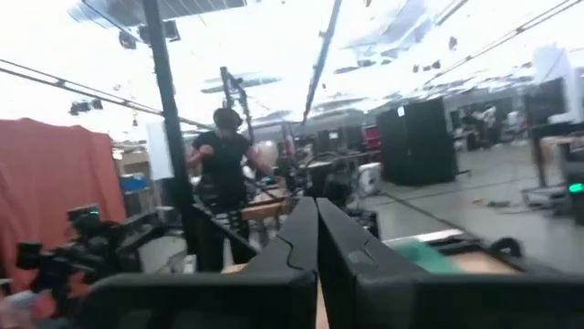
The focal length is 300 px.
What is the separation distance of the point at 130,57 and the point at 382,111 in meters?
4.392

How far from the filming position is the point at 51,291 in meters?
0.646

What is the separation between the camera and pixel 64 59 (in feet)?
11.812

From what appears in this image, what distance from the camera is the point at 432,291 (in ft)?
0.111

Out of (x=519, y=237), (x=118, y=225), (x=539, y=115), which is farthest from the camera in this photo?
(x=539, y=115)

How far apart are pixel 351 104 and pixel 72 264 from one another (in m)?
5.494

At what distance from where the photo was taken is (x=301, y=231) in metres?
0.075

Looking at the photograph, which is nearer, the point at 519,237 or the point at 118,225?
the point at 118,225

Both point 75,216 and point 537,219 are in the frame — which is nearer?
point 75,216

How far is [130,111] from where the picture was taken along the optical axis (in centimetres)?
434.6

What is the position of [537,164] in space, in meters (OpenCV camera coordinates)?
(3.451, 0.015, 4.067)

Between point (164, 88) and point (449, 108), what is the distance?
5891mm

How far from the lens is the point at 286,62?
207.53 inches

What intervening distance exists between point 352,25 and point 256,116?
227.9cm

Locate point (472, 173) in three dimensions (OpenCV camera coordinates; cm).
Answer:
(356.6, 18.0, 571.7)

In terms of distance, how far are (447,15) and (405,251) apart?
18.789ft

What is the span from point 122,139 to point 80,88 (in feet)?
2.774

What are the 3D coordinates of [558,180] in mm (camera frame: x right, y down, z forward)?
(3684, 227, 3990)

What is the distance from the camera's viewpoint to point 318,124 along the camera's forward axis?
18.746ft

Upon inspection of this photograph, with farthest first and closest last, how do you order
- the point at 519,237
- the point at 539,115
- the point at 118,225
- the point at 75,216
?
1. the point at 539,115
2. the point at 519,237
3. the point at 118,225
4. the point at 75,216

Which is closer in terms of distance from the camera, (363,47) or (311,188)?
(311,188)

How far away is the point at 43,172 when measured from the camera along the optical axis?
94.45 inches

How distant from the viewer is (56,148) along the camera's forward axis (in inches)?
101.46
